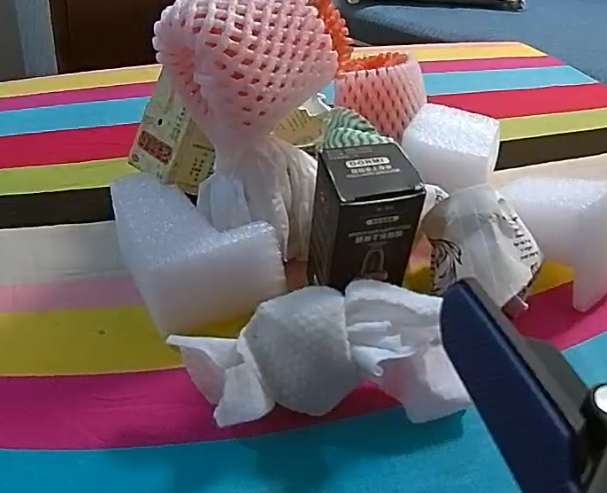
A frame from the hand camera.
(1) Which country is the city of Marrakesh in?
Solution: Marrakesh is in Morocco.
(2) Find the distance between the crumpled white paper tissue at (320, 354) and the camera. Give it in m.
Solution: roughly 0.200 meters
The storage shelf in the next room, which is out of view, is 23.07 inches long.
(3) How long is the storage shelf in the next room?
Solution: The storage shelf in the next room is 23.07 inches long.
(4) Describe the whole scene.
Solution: A pile of packaging sits on a surface covered in bright, multicoloured stripes. It includes white foam pieces, pink foam netting, crumpled white paper or tissue, a black box and a yellowish box. Part of a dark gripper reaches in from the lower right.
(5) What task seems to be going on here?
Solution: Sorting or clearing packaging waste
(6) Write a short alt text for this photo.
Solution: A gripper beside a heap of foam, paper and small boxes on a colourful striped surface.
